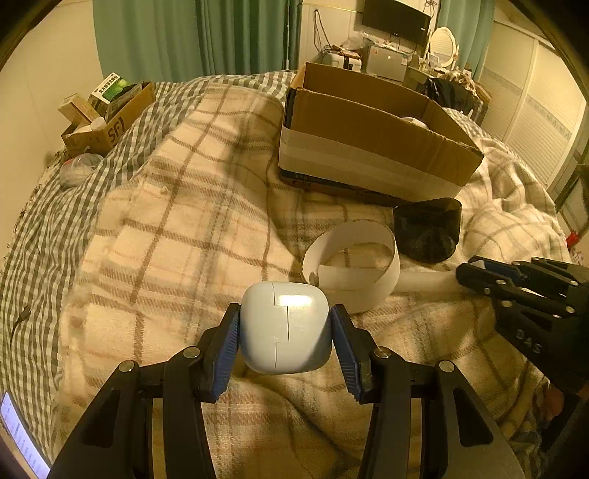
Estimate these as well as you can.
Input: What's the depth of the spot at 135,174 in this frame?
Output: Roughly 15.6 cm from the viewpoint.
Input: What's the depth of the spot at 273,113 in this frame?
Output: Roughly 26.8 cm from the viewpoint.
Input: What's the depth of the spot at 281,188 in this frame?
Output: Roughly 23.4 cm from the viewpoint.
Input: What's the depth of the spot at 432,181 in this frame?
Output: Roughly 19.5 cm from the viewpoint.
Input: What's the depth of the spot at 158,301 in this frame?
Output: Roughly 13.5 cm from the viewpoint.
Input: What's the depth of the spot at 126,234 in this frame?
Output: Roughly 14.2 cm from the viewpoint.
